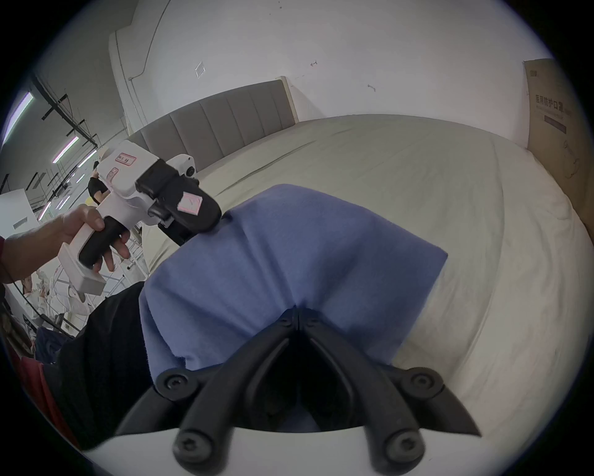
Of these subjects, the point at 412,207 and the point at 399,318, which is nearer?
the point at 399,318

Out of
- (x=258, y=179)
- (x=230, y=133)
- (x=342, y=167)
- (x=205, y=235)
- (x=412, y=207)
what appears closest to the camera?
(x=205, y=235)

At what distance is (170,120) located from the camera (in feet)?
1.78

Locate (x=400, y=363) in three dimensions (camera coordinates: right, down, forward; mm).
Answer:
(66, 80, 81)

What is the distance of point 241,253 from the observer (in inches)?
5.44

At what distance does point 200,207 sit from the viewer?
14.3 cm

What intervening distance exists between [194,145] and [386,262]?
0.92 metres

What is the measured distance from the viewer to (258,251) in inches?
5.41

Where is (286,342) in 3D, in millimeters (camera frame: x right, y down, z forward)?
(-5, 50, 75)

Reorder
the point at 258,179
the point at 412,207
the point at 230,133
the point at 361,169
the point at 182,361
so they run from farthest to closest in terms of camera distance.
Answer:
the point at 230,133
the point at 258,179
the point at 361,169
the point at 412,207
the point at 182,361

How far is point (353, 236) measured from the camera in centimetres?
13.5

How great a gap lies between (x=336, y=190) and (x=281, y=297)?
0.18m

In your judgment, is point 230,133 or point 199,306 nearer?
point 199,306

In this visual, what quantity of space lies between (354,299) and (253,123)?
1075 millimetres

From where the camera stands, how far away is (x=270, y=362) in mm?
60

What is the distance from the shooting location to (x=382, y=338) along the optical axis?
95 millimetres

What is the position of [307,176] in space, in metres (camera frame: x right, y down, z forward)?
(0.018, -0.111, 0.301)

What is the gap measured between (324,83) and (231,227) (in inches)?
46.26

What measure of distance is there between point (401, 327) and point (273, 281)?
0.321ft

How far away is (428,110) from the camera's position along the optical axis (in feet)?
1.85

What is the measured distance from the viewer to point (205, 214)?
0.472 feet

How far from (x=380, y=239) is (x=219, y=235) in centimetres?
13.8

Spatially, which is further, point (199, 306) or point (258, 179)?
point (258, 179)
